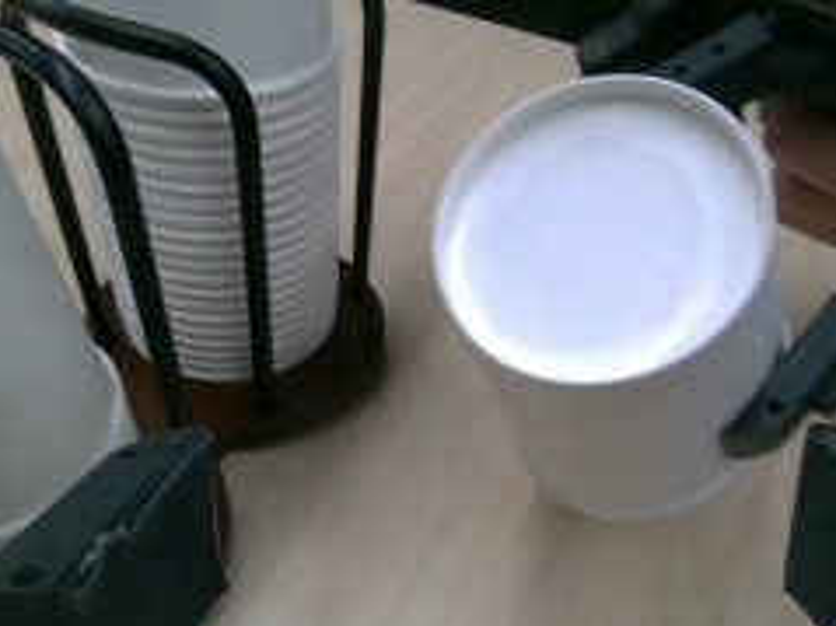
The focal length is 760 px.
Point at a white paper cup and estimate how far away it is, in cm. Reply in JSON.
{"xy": [606, 201], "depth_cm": 12.5}
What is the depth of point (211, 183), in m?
0.199
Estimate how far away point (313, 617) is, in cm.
21.3
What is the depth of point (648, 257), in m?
0.121
